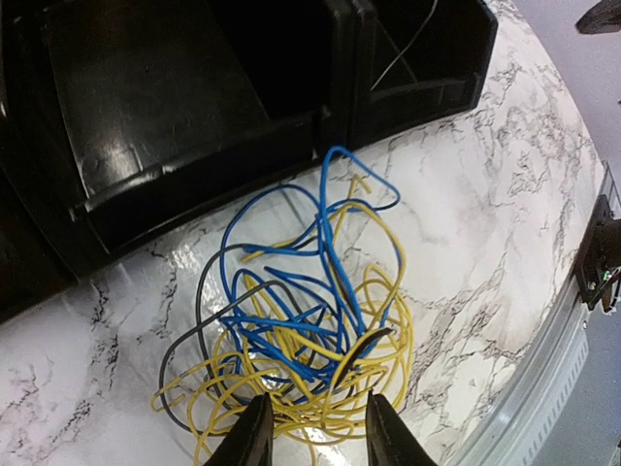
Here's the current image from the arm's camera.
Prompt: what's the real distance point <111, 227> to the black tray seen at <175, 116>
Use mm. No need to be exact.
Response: 75

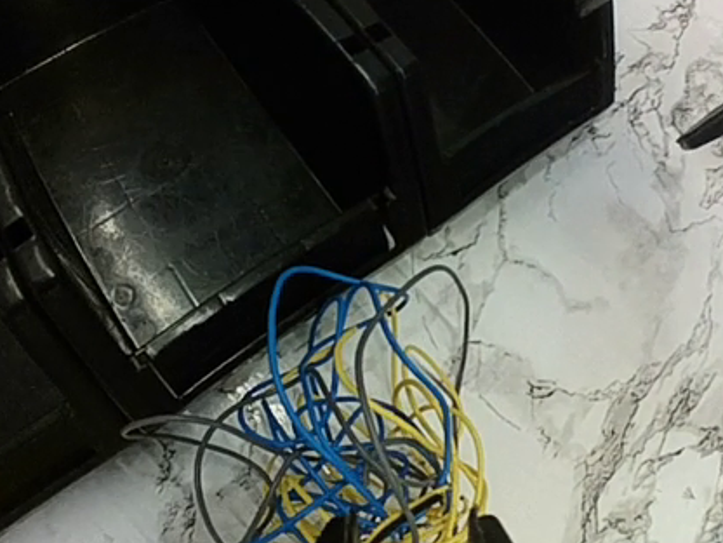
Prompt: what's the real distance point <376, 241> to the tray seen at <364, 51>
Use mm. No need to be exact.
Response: 64

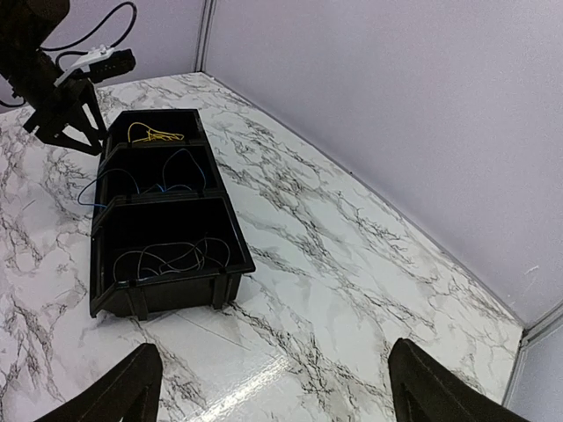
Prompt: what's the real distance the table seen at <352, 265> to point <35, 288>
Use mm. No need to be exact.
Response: 443

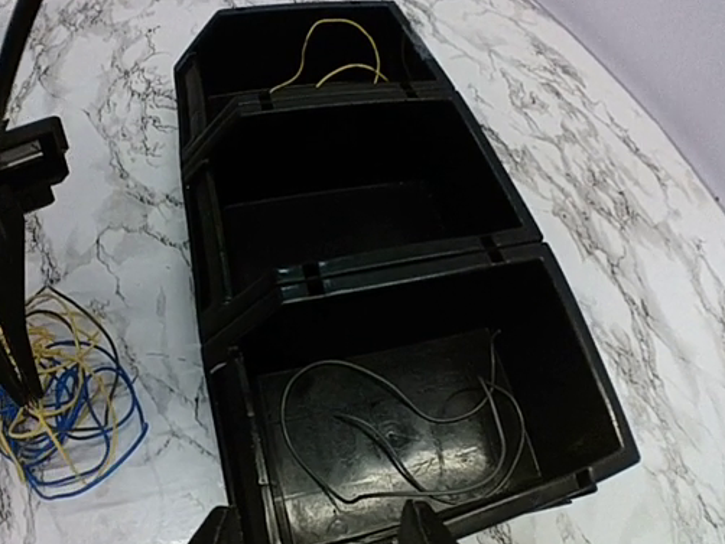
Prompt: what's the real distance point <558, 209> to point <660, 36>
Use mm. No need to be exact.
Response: 294

